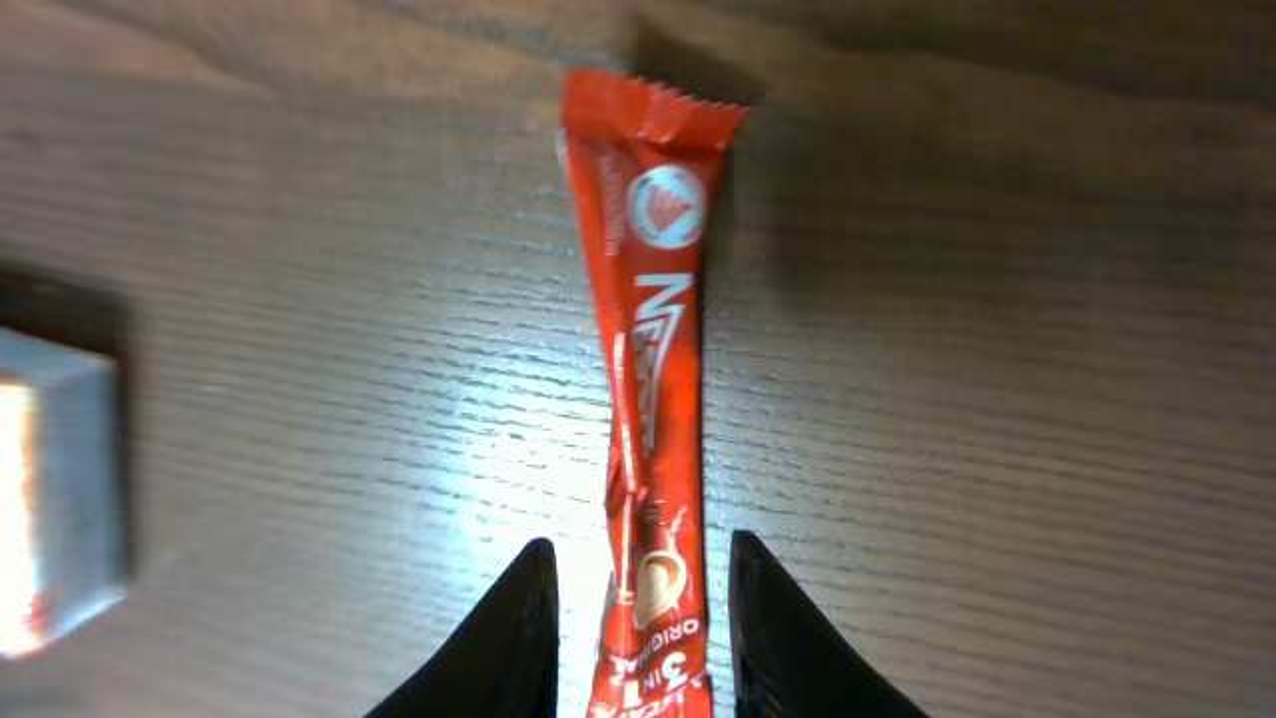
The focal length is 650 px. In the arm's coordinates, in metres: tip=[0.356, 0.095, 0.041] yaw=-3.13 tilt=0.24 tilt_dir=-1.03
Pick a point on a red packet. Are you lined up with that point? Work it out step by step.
Red packet: at (644, 138)
Where the gripper would land: (663, 458)
Gap right in the image ≈ -0.002 m
Gap up in the image ≈ 0.067 m
Image right, in the arm's axes = (cos(yaw), sin(yaw)) = (cos(-3.13), sin(-3.13)) = (-1.000, -0.012)
Image up, in the arm's axes = (-sin(yaw), cos(yaw)) = (0.012, -1.000)
Move = gap right × image right + gap up × image up = -0.002 × (-1.000, -0.012) + 0.067 × (0.012, -1.000) = (0.003, -0.067) m
New position = tip + move = (0.356, 0.095) + (0.003, -0.067) = (0.359, 0.028) m
Distance to move = √(0.003² + (-0.067)²) = 0.067 m
Lined up (within 0.02 m)? 0.067 ≥ 0.02, so no
